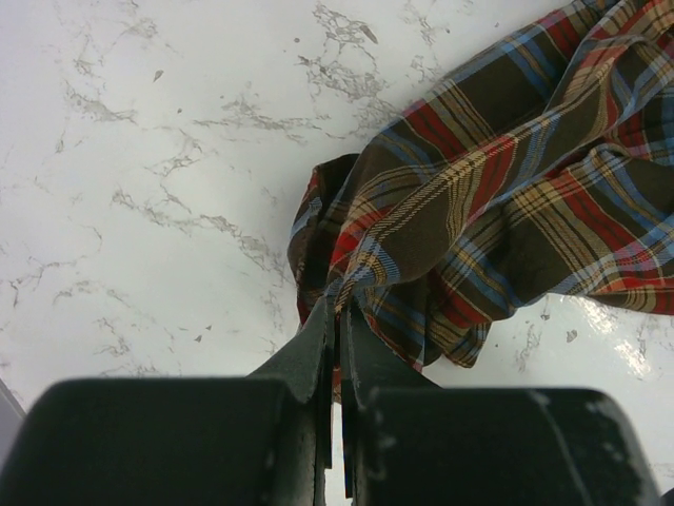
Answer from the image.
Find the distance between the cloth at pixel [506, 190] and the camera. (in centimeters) I'd say 19.7 centimeters.
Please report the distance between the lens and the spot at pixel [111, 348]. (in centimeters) 36.4 centimeters, roughly.
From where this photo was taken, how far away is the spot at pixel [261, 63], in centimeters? 35.0 centimeters from the camera.
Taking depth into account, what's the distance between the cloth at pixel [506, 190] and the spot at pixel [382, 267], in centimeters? Best guess: 8.9 centimeters.
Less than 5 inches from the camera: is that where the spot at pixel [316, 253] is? no
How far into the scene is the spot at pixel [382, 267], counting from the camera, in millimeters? Roughly 146 millimeters.
